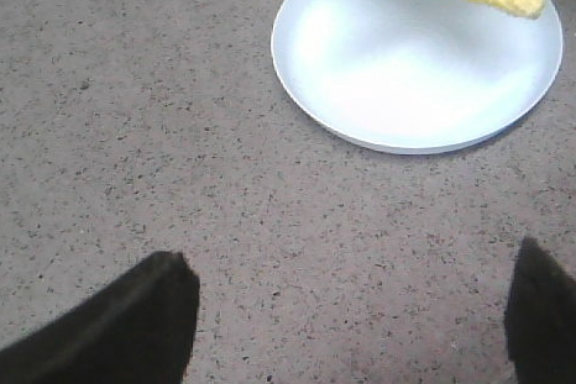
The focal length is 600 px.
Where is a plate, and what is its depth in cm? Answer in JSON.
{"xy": [407, 68], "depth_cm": 38.9}
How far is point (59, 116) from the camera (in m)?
0.390
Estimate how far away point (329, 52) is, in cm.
40.1
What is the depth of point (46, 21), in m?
0.443
